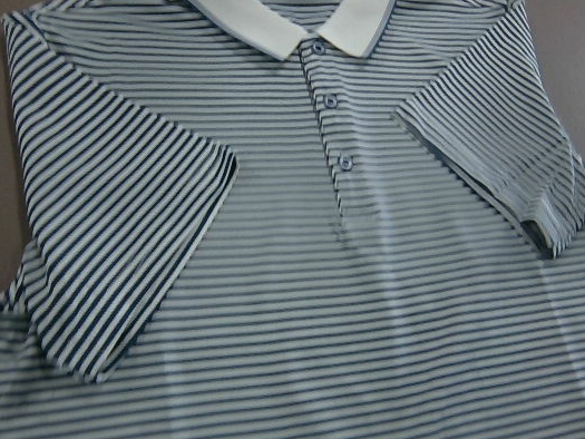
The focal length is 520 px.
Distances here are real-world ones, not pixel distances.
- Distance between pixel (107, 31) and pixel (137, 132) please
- About 8.4 centimeters.
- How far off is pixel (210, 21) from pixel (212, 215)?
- Straight line: 15.7 centimeters.
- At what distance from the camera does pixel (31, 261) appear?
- Approximately 30.1 centimeters.
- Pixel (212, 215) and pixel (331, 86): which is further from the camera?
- pixel (331, 86)
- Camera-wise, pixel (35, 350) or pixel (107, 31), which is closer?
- Pixel (35, 350) is nearer the lens.
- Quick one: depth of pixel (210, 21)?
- It's 38.8 centimeters away.
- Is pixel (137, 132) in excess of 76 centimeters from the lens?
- no
